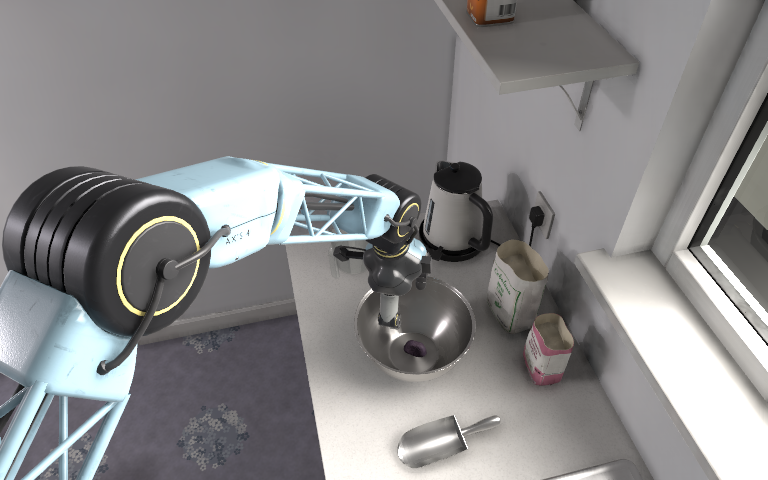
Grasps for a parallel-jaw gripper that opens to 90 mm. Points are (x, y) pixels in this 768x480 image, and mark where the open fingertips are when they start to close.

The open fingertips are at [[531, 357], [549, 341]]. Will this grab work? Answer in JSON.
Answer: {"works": true}

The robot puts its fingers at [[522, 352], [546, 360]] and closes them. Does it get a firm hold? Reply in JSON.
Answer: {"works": false, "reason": "finger_hits_object"}

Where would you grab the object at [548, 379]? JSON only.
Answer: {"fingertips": [[524, 338], [548, 344]]}

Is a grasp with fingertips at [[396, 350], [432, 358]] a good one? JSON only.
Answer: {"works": true}

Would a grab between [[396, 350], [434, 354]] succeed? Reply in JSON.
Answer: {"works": true}

